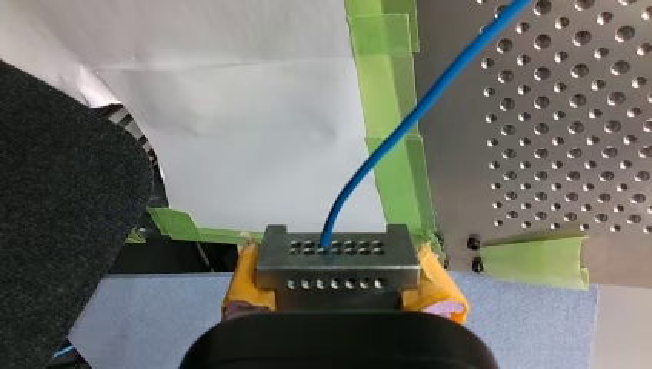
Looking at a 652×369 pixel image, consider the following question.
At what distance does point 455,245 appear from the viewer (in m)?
0.41

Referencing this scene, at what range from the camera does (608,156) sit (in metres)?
0.30

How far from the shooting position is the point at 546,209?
346 mm

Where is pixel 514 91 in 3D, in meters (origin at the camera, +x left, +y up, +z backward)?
(-0.116, 0.066, -0.289)

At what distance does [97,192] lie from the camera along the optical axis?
0.44 m

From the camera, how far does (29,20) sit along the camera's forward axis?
0.41 m

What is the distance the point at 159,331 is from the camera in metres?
0.57

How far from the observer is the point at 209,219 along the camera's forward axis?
51.9 centimetres

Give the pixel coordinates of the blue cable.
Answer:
[399, 131]

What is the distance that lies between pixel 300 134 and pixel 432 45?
13.3 centimetres

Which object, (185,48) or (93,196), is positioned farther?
(93,196)

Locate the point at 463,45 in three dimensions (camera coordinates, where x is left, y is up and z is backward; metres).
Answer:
(-0.082, 0.092, -0.280)

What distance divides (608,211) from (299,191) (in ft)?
0.81

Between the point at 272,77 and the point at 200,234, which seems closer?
the point at 272,77

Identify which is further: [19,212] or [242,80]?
[19,212]

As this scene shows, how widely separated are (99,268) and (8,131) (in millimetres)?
147

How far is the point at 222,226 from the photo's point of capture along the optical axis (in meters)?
0.52

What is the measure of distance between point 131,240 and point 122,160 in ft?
0.55
